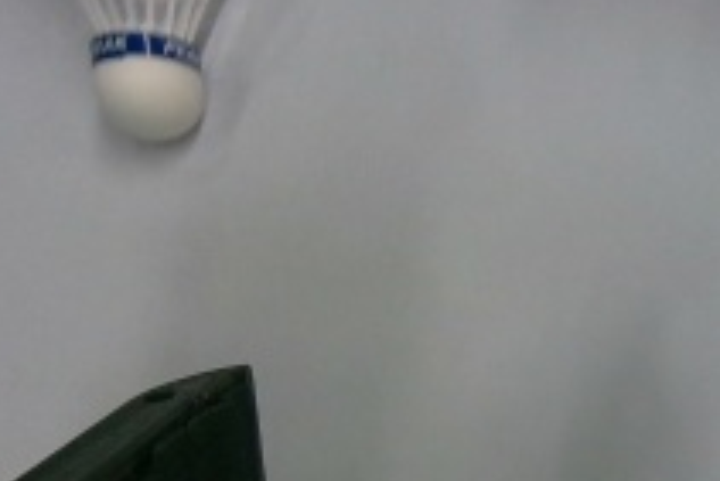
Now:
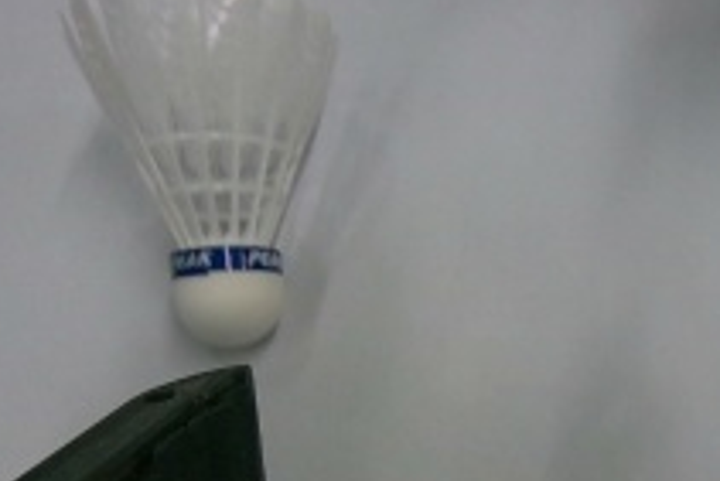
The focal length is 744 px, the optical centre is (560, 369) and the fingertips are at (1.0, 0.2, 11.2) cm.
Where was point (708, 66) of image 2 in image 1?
out of view
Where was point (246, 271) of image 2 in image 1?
[164, 59]
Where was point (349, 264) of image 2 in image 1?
[271, 80]
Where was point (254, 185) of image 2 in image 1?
out of view
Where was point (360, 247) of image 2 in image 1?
[280, 64]
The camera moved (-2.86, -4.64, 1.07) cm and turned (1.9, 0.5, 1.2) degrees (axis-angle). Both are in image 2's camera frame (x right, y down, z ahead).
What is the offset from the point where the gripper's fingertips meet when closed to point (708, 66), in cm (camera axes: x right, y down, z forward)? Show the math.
Match in image 1: out of view, so can't triangulate
Depth ≈ 23.1 cm
Right of the camera = (x − centre x) × depth ÷ focal length = (708 − 560) × 23.1 ÷ 744 = 4.6 cm
Down from the camera = (y − centre y) × depth ÷ focal length = (66 − 369) × 23.1 ÷ 744 = -9.4 cm
From the fingertips = (right, down, depth) − fingertips = (4.6, -9.4, 23.1) − (1.0, 0.2, 11.2) = (3.6, -9.6, 11.9) cm
If I closed now, would that point be between the fingertips? no
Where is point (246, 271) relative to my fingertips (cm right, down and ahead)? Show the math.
Match in image 1: (164, 59)
Lens distortion: small
Corrected for the turn = (164, 59) rotated by (-1.9, -0.5, -1.2) degrees = (155, 95)
Parallax in y = 95 − 271 = -176 px
Pixels from centre = 95 − 369 = -274 px
Depth = (focal length × move down − pixels from centre × move ahead) ÷ parallax = (744 × (-4.64) − (-274) × 1.07) ÷ (-176) = (-3452.16 − (-293.18)) ÷ (-176) = -3158.98 ÷ (-176) = 17.9 cm
Right of the camera = (x − centre x) × depth ÷ focal length = (246 − 560) × 17.9 ÷ 744 = -7.6 cm
Down from the camera = (y − centre y) × depth ÷ focal length = (271 − 369) × 17.9 ÷ 744 = -2.4 cm
From the fingertips = (right, down, depth) − fingertips = (-7.6, -2.4, 17.9) − (1.0, 0.2, 11.2) = (-8.6, -2.6, 6.7) cm
If I closed now, would that point be between the fingertips? no
